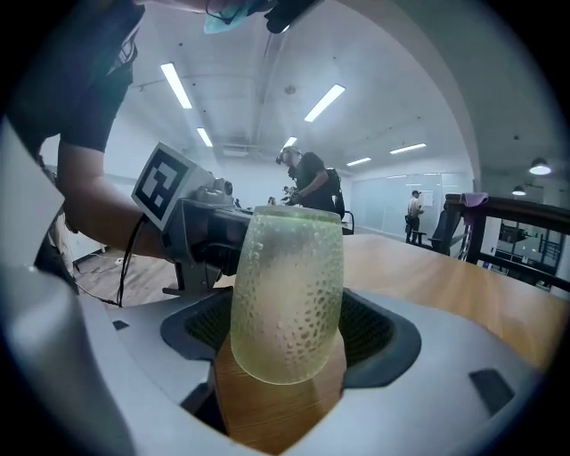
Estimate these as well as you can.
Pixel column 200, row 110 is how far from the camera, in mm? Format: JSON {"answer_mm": 2646}
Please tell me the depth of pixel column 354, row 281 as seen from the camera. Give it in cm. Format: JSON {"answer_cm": 24.5}
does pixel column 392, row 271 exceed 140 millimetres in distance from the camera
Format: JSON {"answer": true}
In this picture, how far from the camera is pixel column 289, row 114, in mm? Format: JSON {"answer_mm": 3226}
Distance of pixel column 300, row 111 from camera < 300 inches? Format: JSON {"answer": true}
